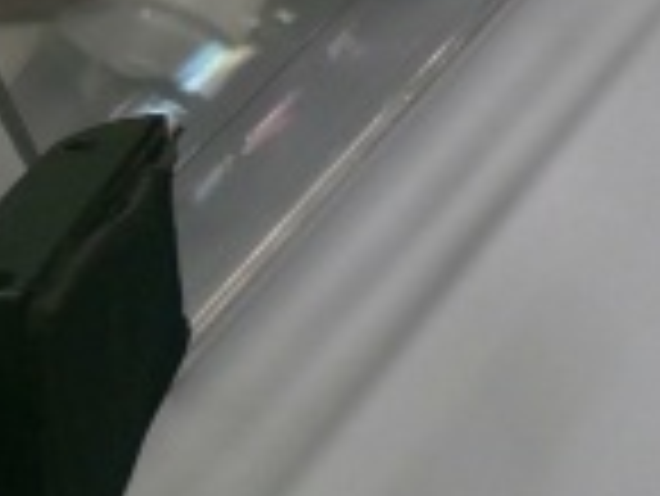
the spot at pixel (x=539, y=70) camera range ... 21.5 cm
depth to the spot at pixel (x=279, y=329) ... 18.8 cm
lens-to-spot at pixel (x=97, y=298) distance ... 8.4 cm
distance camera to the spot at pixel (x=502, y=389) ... 18.0 cm
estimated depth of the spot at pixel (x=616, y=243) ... 19.3 cm
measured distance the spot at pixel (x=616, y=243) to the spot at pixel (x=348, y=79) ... 6.8 cm
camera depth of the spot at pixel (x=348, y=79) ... 21.6 cm
